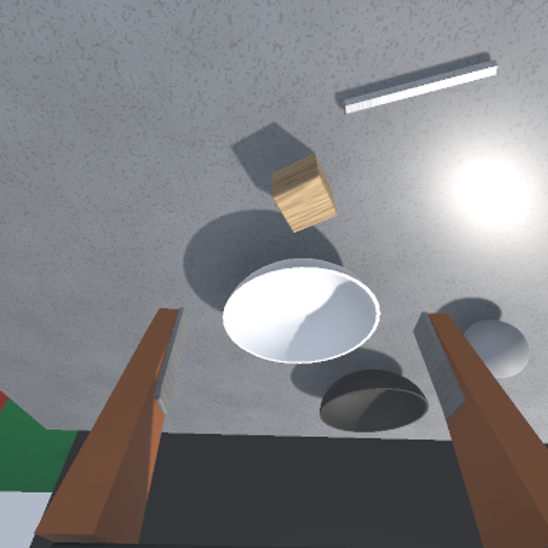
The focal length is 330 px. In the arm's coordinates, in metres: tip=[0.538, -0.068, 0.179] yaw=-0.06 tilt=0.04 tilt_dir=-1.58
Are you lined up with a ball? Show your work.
Ball: pixel (498, 347)
Where the gripper would land: (290, 145)
Offset right in the image ≈ 0.199 m
Offset up in the image ≈ -0.167 m
Image right, in the arm's axes = (cos(yaw), sin(yaw)) = (cos(-0.06), sin(-0.06)) = (0.998, -0.060)
Image up, in the arm's axes = (-sin(yaw), cos(yaw)) = (0.060, 0.998)
Move = offset right * image right + offset up * image up = 0.199 * (0.998, -0.060) + (-0.167) * (0.060, 0.998) = (0.189, -0.179) m
Goal = tip + move = (0.538, -0.068) + (0.189, -0.179) = (0.727, -0.247) m
Length of the move = sqrt(0.189^2 + (-0.179)^2) = 0.260 m
Lined up (within 0.02 m)? 0.260 >= 0.02, so no
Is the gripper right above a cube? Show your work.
Cube: pixel (303, 193)
Where the gripper would land: (290, 145)
Offset right in the image ≈ 0.008 m
Offset up in the image ≈ -0.016 m
Image right, in the arm's axes = (cos(yaw), sin(yaw)) = (cos(-0.06), sin(-0.06)) = (0.998, -0.060)
Image up, in the arm's axes = (-sin(yaw), cos(yaw)) = (0.060, 0.998)
Move = offset right * image right + offset up * image up = 0.008 * (0.998, -0.060) + (-0.016) * (0.060, 0.998) = (0.007, -0.016) m
Goal = tip + move = (0.538, -0.068) + (0.007, -0.016) = (0.545, -0.084) m
Length of the move = sqrt(0.007^2 + (-0.016)^2) = 0.017 m
Lined up (within 0.02 m)? 0.017 < 0.02, so yes
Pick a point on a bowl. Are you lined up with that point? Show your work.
Bowl: pixel (301, 311)
Where the gripper would land: (290, 145)
Offset right in the image ≈ 0.019 m
Offset up in the image ≈ -0.166 m
Image right, in the arm's axes = (cos(yaw), sin(yaw)) = (cos(-0.06), sin(-0.06)) = (0.998, -0.060)
Image up, in the arm's axes = (-sin(yaw), cos(yaw)) = (0.060, 0.998)
Move = offset right * image right + offset up * image up = 0.019 * (0.998, -0.060) + (-0.166) * (0.060, 0.998) = (0.009, -0.167) m
Goal = tip + move = (0.538, -0.068) + (0.009, -0.167) = (0.547, -0.235) m
Length of the move = sqrt(0.009^2 + (-0.167)^2) = 0.167 m
Lined up (within 0.02 m)? 0.167 >= 0.02, so no
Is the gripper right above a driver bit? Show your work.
Driver bit: pixel (421, 87)
Where the gripper would land: (290, 145)
Offset right in the image ≈ 0.071 m
Offset up in the image ≈ 0.037 m
Image right, in the arm's axes = (cos(yaw), sin(yaw)) = (cos(-0.06), sin(-0.06)) = (0.998, -0.060)
Image up, in the arm's axes = (-sin(yaw), cos(yaw)) = (0.060, 0.998)
Move = offset right * image right + offset up * image up = 0.071 * (0.998, -0.060) + 0.037 * (0.060, 0.998) = (0.073, 0.033) m
Goal = tip + move = (0.538, -0.068) + (0.073, 0.033) = (0.611, -0.035) m
Length of the move = sqrt(0.073^2 + 0.033^2) = 0.080 m
Lined up (within 0.02 m)? 0.080 >= 0.02, so no
